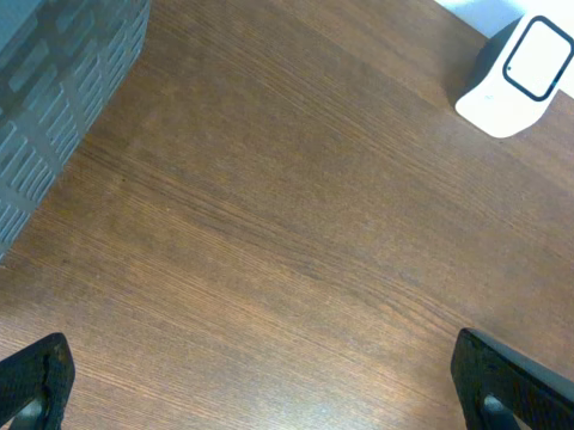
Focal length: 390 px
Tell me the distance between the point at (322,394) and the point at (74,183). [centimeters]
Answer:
33.1 cm
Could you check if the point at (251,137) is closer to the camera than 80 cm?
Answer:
yes
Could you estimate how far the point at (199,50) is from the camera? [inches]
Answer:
16.7 in
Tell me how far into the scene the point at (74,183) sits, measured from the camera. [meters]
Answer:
0.361 m
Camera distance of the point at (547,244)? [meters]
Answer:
0.548 m
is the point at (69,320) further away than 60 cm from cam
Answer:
no
